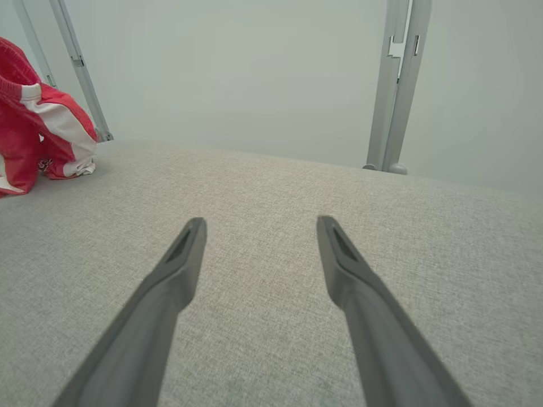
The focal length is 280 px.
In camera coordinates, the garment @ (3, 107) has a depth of 0.305 m.
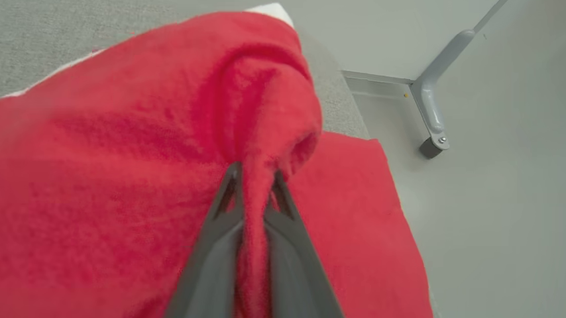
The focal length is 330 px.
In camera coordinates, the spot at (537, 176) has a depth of 0.911 m.
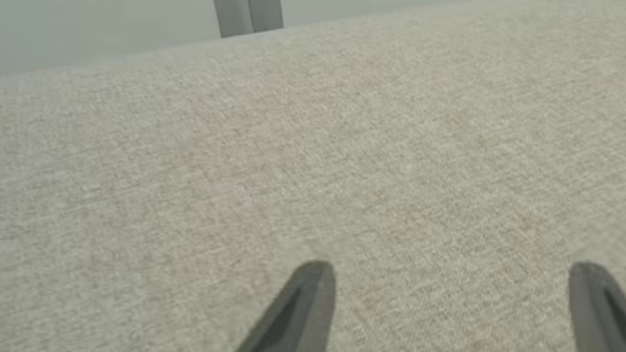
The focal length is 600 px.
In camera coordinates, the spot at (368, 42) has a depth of 0.287 m.
